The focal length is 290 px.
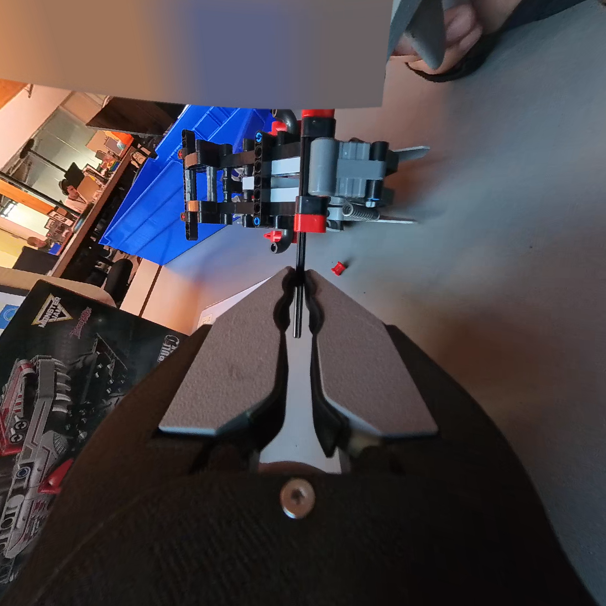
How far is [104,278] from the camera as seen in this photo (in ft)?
7.814

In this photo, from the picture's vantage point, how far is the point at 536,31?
0.582 feet

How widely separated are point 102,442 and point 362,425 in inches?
2.25

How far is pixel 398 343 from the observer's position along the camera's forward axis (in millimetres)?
89

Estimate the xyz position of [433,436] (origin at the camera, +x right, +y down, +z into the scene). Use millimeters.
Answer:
(29, 29, 64)

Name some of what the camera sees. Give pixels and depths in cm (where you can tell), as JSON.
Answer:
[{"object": "blue bin", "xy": [166, 193], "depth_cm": 34.3}, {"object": "thin black axle", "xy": [298, 311]}, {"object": "grey table", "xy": [513, 289], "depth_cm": 12.6}]

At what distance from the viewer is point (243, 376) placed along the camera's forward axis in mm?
77

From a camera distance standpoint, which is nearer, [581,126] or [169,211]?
[581,126]

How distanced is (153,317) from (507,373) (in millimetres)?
457

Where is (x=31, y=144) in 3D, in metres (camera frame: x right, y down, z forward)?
(-4.555, -2.677, 4.742)

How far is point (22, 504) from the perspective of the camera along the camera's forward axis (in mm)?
194

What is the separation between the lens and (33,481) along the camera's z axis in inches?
7.90

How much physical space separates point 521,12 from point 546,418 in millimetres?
238

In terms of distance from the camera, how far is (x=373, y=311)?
171 millimetres

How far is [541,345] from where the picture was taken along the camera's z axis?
11.2cm

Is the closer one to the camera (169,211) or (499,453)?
(499,453)

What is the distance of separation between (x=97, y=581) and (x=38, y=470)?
23.9cm

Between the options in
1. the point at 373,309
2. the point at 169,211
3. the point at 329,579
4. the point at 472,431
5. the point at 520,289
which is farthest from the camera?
the point at 169,211
